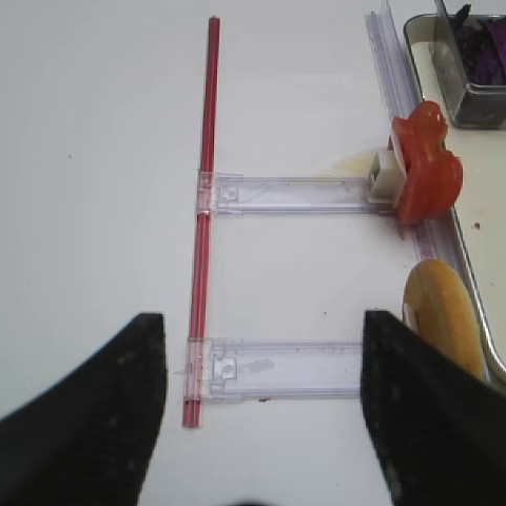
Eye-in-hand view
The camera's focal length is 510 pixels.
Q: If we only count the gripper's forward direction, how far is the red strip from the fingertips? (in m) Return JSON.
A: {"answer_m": 0.255}
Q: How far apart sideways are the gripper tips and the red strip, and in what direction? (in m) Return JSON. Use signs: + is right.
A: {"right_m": -0.043}
